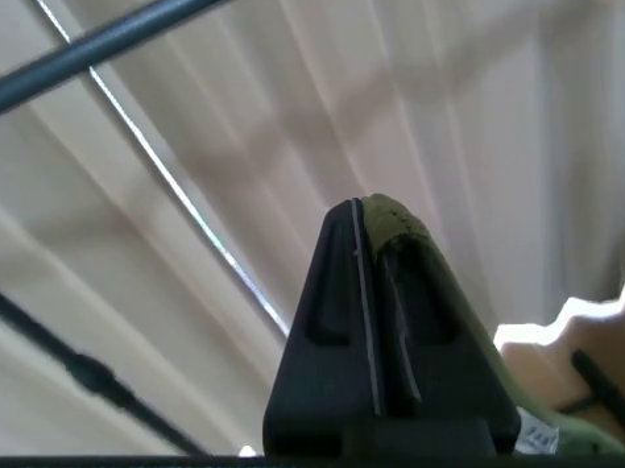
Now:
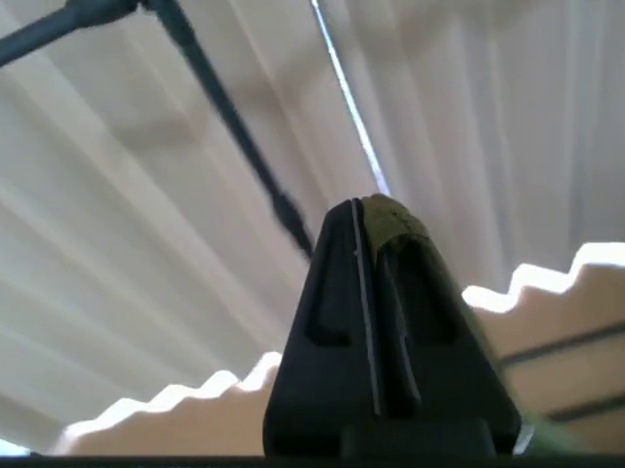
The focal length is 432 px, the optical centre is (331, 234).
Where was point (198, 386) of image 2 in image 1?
out of view
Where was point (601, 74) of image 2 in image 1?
[468, 171]
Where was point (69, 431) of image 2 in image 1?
out of view
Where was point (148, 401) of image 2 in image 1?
out of view
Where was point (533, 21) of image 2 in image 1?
[383, 130]
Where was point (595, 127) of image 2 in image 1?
[476, 218]
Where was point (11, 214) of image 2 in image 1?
out of view
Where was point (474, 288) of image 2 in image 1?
hidden
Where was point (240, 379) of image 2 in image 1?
out of view
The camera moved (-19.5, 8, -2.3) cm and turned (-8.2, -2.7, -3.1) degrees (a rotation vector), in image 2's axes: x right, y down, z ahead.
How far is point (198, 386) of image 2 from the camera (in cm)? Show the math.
In image 1: out of view, so can't triangulate
Depth: about 132.5 cm
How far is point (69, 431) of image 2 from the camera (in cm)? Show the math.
In image 1: out of view, so can't triangulate
Depth: about 140.5 cm
